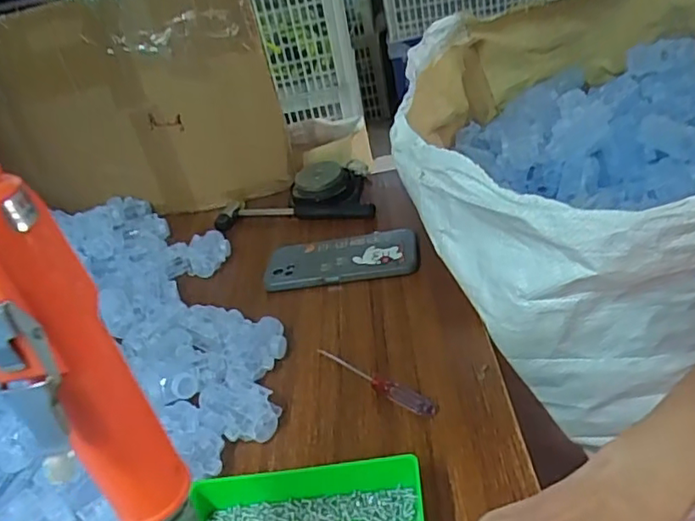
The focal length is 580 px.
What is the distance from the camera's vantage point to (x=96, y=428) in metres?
0.224

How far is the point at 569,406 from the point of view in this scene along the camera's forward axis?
0.507 meters

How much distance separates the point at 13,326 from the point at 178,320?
37.5 cm

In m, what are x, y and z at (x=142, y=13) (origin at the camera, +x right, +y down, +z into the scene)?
(-0.239, -0.289, 0.677)

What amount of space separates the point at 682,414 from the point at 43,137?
2.475ft

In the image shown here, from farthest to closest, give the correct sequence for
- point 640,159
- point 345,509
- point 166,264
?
point 166,264
point 640,159
point 345,509

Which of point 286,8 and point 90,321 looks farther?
point 286,8

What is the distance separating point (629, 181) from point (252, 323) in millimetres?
395

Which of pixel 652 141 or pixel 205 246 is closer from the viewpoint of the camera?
pixel 652 141

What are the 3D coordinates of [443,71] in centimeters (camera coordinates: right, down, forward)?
(12.2, -24.1, 74.7)

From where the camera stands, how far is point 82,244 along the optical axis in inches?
27.50

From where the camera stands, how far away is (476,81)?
798mm

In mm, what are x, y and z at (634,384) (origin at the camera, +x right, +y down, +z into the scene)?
(235, 102, 482)

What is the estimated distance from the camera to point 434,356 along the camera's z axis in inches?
19.17

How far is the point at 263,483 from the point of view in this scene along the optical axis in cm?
37.0

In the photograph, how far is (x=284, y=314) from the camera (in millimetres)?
584

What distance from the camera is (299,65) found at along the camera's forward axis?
193.2 centimetres

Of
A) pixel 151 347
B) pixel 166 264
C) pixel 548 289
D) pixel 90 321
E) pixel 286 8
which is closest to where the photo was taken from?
pixel 90 321

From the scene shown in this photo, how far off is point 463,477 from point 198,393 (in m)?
0.221

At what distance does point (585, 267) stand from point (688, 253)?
65 mm

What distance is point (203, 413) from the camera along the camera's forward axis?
0.455 meters

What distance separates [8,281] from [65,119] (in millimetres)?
621

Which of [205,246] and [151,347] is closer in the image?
[151,347]
